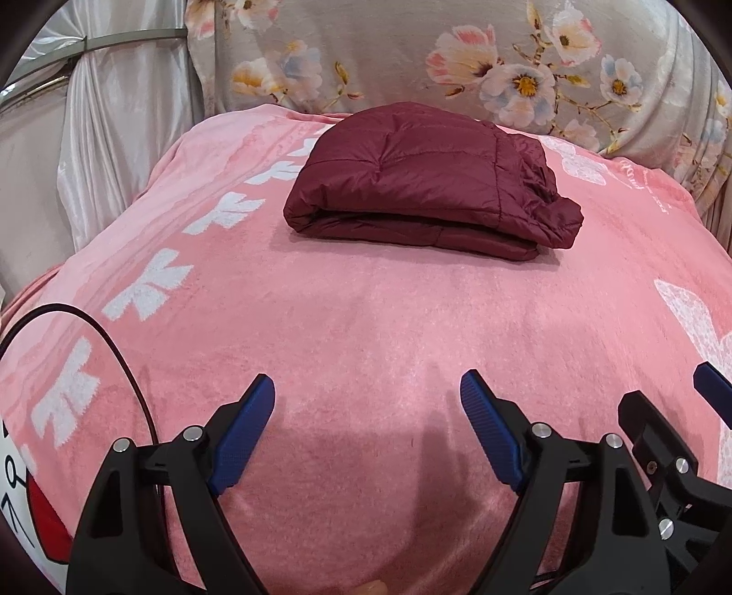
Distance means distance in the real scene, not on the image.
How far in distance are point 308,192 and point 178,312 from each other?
0.147 metres

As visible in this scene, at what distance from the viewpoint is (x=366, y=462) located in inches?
4.41

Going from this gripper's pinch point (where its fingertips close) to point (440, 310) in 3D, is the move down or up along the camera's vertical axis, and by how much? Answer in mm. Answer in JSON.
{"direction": "up", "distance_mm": 27}

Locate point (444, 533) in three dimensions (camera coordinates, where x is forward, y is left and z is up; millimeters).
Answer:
(83, -33, -98)

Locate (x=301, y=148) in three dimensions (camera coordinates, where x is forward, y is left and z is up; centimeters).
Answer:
(54.2, 14.1, 32.6)

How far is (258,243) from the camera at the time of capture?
0.857ft

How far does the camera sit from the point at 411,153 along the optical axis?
0.739ft

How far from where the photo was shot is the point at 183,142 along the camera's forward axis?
0.541 m

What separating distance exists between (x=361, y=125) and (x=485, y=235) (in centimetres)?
18.2

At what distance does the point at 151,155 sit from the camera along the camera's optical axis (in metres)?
0.494

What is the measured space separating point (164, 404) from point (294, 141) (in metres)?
0.609

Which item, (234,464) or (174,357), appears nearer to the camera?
(234,464)

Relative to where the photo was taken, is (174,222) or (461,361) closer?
(461,361)

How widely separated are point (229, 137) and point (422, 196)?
0.581m

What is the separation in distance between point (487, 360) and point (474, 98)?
717 millimetres

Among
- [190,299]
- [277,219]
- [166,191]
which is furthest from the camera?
[166,191]

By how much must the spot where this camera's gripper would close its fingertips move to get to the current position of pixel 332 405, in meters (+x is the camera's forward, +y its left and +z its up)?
(0.005, 0.017, -0.020)

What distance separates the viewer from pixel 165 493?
0.094 meters

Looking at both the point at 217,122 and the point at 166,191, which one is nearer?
the point at 166,191

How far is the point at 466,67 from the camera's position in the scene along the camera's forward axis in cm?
47.9

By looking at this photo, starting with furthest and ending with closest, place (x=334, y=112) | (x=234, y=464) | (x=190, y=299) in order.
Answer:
(x=334, y=112), (x=190, y=299), (x=234, y=464)

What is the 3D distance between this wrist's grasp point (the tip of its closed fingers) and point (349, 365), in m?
0.025

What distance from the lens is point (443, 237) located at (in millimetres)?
221

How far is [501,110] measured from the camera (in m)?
0.563

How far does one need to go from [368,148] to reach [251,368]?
21.1cm

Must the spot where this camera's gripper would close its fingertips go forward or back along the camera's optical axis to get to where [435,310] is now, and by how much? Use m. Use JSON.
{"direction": "forward", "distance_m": 0.050}

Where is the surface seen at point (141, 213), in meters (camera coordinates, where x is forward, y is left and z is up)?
(0.393, 0.429, 0.161)
